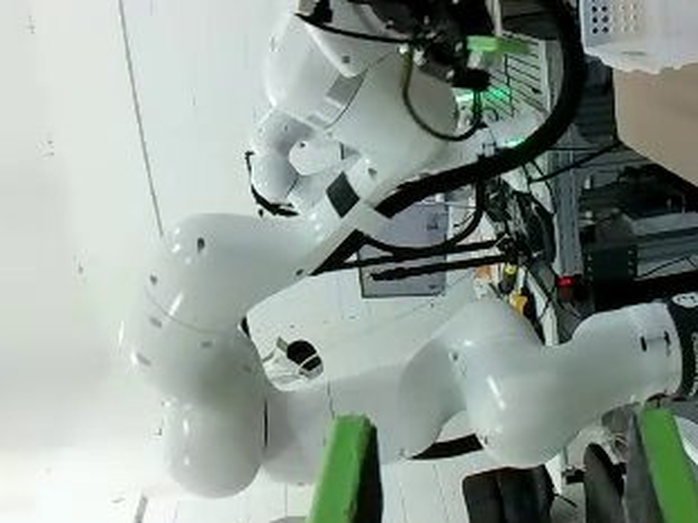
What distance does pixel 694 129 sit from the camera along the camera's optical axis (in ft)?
2.48

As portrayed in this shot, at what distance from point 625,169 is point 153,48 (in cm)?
288.8

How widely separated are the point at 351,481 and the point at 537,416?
27.71 inches

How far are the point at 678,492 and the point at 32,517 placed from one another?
390.5 centimetres

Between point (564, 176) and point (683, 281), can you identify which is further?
point (683, 281)

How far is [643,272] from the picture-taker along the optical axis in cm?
205.4

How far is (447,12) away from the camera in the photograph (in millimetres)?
511

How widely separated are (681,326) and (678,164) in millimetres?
176

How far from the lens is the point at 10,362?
15.094ft

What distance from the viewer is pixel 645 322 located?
0.84m

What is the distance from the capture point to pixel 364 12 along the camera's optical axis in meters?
0.58

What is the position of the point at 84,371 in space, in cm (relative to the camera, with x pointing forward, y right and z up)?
(466.2, -158.3, -64.7)

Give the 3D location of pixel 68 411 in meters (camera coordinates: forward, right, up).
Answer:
(4.469, -1.627, -0.854)

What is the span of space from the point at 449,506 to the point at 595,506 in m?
0.90

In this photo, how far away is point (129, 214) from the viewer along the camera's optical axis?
443.0 cm

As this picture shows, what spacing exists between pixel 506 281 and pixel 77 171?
2.86 meters

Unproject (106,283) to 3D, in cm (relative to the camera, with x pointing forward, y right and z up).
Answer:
(452.9, -138.7, -13.0)

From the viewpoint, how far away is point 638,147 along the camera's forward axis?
0.91 meters

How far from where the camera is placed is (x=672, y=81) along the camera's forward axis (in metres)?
0.80
